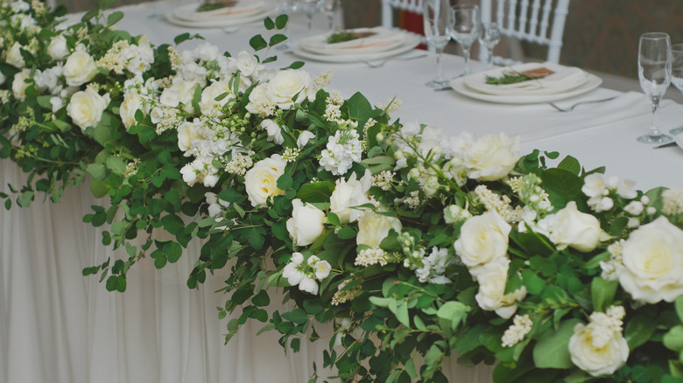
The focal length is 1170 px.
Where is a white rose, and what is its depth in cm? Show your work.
Position in the image: (496, 288)
Endpoints: (486, 263), (508, 317)
Apparent span = √((508 − 486)² + (317 − 263)²) = 58 px
True span ≈ 7.7 cm
Distance from the camera = focal length × true span / apparent span = 1170 × 7.7 / 58 = 155.3 cm
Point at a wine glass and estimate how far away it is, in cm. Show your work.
Position in the image: (654, 78)
Endpoints: (654, 32), (655, 142)
Apparent span = √((655 − 654)² + (142 − 32)²) = 110 px
True span ≈ 19.7 cm
Distance from the camera = focal length × true span / apparent span = 1170 × 19.7 / 110 = 209.5 cm
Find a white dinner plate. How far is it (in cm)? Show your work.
Position in the image: (525, 100)
Endpoints: (455, 91), (599, 86)
Apparent span = √((599 − 455)² + (91 − 86)²) = 144 px
True span ≈ 30.3 cm
Distance from the camera = focal length × true span / apparent span = 1170 × 30.3 / 144 = 246.2 cm
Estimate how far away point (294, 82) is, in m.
1.972
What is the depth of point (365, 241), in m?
1.692
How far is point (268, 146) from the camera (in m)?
1.951
